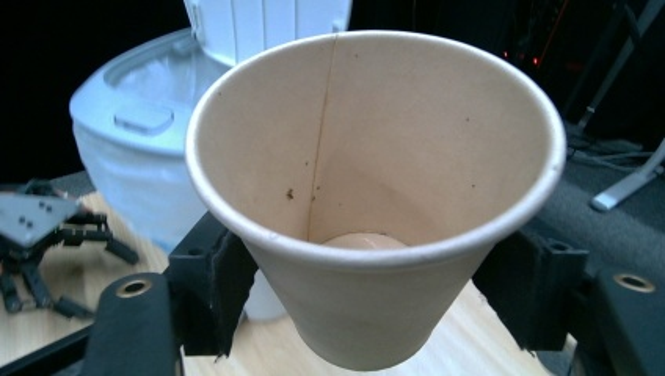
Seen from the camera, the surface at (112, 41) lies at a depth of 1.26 metres.
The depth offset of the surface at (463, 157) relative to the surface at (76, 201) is -0.25 metres.
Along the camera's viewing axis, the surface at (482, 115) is 0.08 metres out.
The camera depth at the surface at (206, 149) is 0.07 metres.
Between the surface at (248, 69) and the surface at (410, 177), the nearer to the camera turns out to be the surface at (248, 69).
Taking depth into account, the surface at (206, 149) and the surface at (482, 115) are 0.06 metres apart.
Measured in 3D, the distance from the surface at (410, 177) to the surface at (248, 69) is 0.06 metres.
